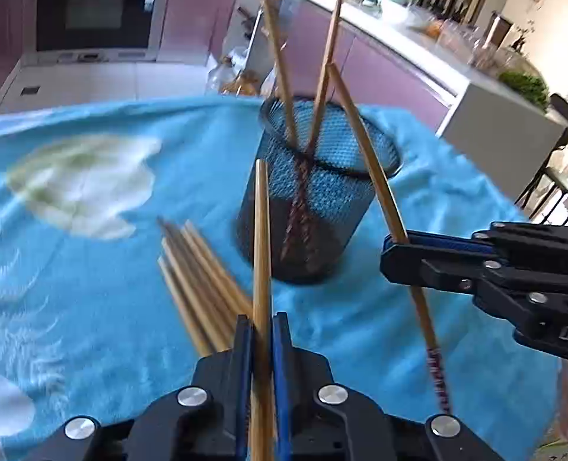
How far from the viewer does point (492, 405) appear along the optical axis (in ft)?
0.705

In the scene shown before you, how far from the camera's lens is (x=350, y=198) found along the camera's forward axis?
0.200 metres

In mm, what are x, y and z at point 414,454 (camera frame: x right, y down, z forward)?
(29, 48, 65)

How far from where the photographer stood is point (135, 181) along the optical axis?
0.268m

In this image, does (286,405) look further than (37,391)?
No

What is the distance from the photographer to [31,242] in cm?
19.7

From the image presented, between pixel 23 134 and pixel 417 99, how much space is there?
0.778 meters

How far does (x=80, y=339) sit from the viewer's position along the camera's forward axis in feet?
0.558

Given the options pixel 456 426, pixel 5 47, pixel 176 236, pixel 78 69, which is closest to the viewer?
pixel 456 426

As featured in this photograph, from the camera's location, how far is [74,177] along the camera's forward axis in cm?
24.8

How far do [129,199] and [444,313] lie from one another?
258 millimetres

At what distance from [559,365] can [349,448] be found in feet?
1.109

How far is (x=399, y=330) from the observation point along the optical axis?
24.1 centimetres

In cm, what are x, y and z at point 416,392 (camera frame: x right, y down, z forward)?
(8.7, 10.4, 20.9)

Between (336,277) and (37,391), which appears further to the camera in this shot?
(336,277)

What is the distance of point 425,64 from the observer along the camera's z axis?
28.37 inches

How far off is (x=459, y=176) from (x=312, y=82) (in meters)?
0.864

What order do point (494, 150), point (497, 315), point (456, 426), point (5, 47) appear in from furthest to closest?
point (5, 47) → point (494, 150) → point (497, 315) → point (456, 426)

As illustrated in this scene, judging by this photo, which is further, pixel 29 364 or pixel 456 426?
pixel 29 364

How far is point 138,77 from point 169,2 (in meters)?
0.535

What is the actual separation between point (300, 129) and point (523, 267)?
16.1 cm

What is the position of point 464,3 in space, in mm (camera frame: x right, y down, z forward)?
(1462, -1783, 2216)

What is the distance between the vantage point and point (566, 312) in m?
0.100
